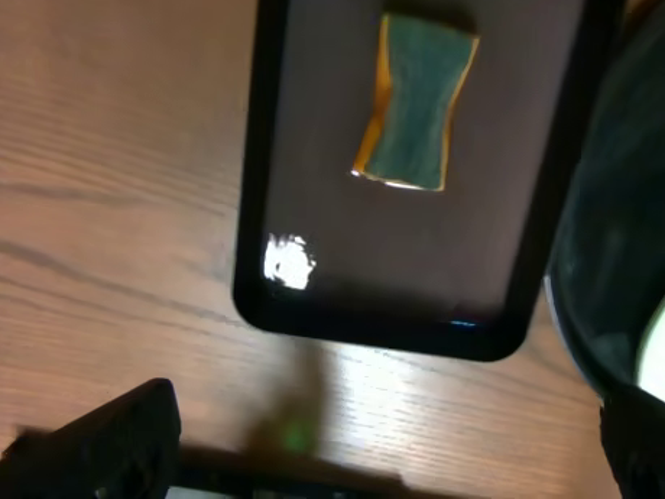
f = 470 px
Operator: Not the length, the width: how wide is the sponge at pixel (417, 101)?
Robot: 4.6 centimeters
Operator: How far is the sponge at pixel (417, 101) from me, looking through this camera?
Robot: 26.1 centimeters
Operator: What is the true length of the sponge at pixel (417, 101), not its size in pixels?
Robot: 9.1 centimeters
